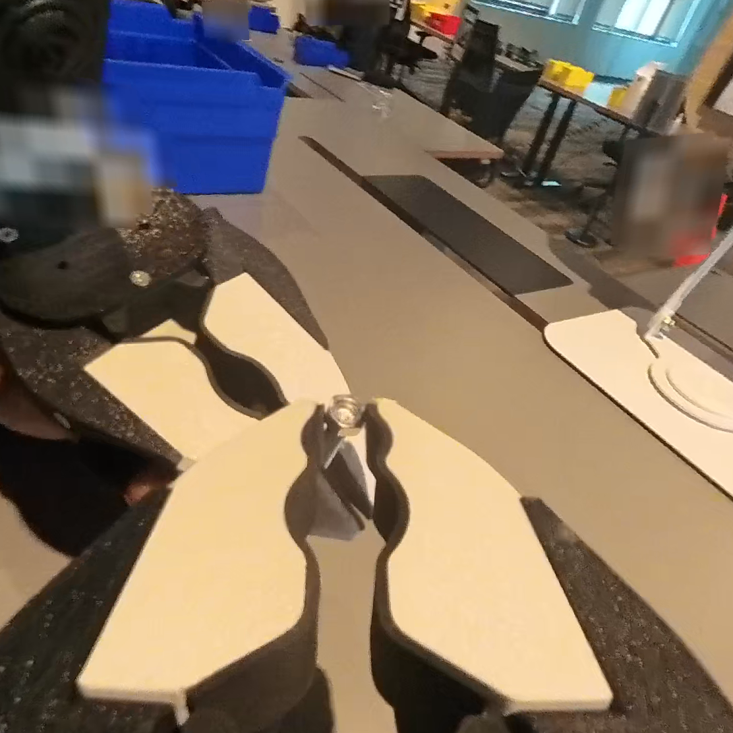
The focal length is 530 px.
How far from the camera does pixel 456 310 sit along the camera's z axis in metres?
0.45

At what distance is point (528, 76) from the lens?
3045 millimetres

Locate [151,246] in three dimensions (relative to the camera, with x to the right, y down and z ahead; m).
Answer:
(-0.072, -0.037, 0.179)

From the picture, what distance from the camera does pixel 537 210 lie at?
4.33 m

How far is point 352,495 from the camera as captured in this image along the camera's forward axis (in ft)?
0.52

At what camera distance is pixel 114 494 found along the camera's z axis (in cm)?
23.7

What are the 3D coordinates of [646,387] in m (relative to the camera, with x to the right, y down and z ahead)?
(0.215, 0.021, 0.422)

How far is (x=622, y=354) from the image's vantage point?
45.5 cm

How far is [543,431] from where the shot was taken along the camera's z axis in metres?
0.35

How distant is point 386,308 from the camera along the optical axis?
0.43 metres

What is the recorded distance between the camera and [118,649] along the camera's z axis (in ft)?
0.20

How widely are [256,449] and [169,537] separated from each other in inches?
1.04

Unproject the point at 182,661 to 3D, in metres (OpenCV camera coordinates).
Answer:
(-0.023, 0.036, 0.060)
